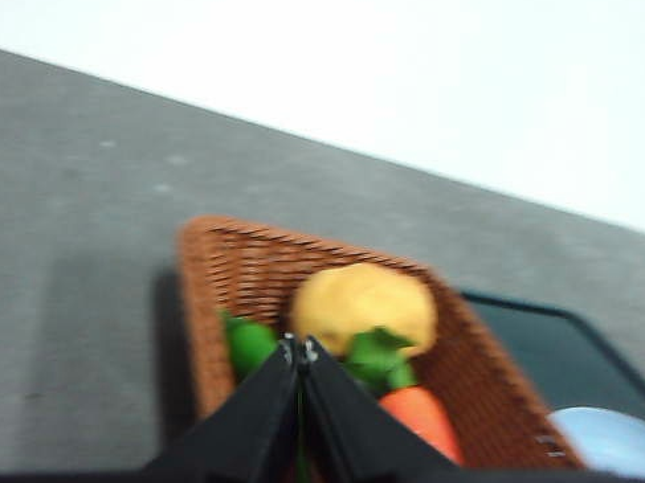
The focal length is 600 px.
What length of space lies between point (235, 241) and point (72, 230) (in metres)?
0.13

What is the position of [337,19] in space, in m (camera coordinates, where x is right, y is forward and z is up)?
(0.019, 0.781, 0.289)

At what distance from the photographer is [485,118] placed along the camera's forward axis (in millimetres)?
933

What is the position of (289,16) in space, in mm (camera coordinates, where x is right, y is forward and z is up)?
(-42, 761, 286)

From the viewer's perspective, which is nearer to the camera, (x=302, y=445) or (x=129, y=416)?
(x=302, y=445)

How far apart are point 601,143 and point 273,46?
59.4 centimetres

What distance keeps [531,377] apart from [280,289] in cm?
23.2

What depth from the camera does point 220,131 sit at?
28.69 inches

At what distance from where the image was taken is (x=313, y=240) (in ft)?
1.31

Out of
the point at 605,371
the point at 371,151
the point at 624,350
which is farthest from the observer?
the point at 371,151

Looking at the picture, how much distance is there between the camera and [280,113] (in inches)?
32.55

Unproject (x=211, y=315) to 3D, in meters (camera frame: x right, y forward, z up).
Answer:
(-0.052, 0.281, -0.035)

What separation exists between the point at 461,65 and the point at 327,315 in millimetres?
636

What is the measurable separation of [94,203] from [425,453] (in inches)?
16.73

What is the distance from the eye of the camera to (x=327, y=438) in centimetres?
9.3

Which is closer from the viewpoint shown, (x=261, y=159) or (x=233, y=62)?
(x=261, y=159)

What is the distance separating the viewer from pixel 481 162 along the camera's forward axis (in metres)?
0.98

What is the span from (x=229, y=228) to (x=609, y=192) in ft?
3.03

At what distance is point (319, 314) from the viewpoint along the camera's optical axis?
13.64 inches

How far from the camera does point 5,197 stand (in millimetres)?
417

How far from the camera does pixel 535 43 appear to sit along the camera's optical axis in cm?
88.6

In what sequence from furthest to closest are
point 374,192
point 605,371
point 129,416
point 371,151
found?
1. point 371,151
2. point 374,192
3. point 605,371
4. point 129,416
